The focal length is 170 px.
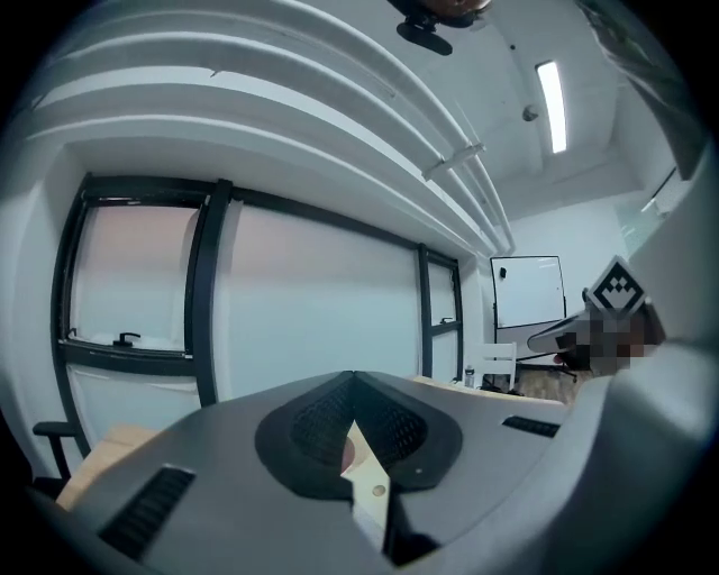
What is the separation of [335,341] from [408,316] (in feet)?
2.400

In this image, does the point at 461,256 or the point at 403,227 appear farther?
the point at 461,256

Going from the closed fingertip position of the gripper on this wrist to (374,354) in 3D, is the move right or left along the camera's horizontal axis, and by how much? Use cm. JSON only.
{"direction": "right", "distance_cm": 13.0}

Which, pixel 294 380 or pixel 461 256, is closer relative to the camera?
pixel 294 380

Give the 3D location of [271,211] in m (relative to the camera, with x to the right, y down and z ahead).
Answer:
(-0.479, -0.434, 0.856)

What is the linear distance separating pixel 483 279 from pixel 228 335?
264.1 cm

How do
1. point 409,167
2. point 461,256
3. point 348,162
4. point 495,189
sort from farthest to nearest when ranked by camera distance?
point 495,189 > point 461,256 > point 409,167 > point 348,162

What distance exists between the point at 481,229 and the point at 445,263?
0.580 metres

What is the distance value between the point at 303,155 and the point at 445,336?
80.43 inches

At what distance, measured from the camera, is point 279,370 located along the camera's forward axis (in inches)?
31.53

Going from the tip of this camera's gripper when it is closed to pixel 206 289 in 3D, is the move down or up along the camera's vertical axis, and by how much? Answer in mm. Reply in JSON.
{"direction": "up", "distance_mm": 48}

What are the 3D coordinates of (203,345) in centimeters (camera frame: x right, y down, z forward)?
(-63.5, 24.1, 54.6)

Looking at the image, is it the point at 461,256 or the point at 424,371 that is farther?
the point at 461,256

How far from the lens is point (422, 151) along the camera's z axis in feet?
2.415

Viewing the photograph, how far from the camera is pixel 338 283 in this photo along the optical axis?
1074 mm

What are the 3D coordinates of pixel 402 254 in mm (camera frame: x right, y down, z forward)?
(428, -305, 1491)

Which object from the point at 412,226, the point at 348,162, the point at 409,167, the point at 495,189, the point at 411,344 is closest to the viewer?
the point at 348,162

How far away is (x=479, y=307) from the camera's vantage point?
5.859 ft

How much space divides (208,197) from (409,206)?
1200 millimetres

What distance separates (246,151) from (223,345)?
863 mm

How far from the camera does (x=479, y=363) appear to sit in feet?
3.404

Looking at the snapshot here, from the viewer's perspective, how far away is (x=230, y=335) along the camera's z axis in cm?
69.1

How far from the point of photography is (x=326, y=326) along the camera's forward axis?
991 mm

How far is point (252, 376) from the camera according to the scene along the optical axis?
28.25 inches

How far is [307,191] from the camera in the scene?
2.695ft

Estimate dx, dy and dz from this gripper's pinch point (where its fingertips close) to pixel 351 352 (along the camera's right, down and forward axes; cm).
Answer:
(-3.8, 36.9, 95.6)

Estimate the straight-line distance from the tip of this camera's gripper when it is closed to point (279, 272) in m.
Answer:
0.875
